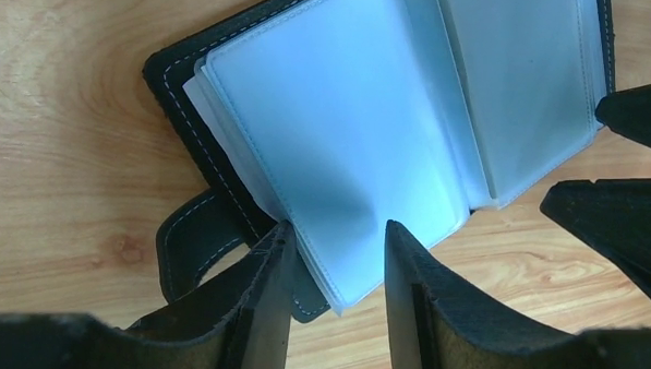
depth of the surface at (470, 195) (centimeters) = 16.9
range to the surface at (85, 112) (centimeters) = 12.0
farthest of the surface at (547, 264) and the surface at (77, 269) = surface at (547, 264)
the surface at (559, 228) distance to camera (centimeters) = 21.4
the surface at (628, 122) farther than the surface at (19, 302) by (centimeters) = 4.0
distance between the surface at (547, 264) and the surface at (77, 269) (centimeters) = 19.4
